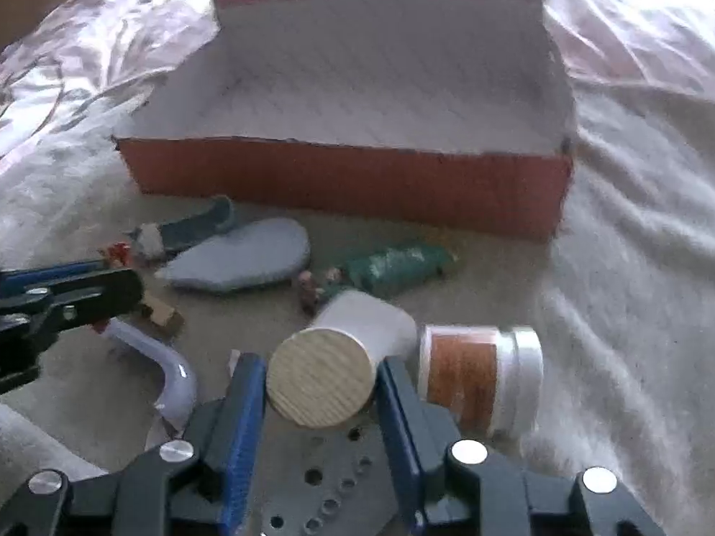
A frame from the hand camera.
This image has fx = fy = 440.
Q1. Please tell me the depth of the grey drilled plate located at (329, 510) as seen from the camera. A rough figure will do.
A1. 142 millimeters

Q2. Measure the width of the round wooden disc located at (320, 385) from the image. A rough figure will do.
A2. 29 millimeters

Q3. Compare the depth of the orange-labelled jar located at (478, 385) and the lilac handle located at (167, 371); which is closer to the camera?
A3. The orange-labelled jar

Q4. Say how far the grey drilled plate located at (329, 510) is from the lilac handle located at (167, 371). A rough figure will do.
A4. 89 millimeters

